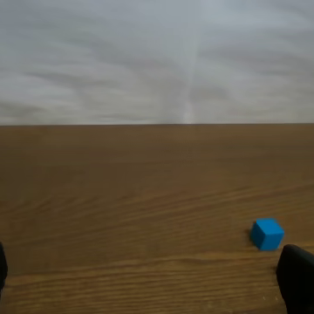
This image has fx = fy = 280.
[request] In this picture, the blue cube at (267, 234) is left of the gripper or right?
[reply] right
[request] What forward advance puts the fingertips level with the blue cube at (267, 234)?
[reply] 197 millimeters
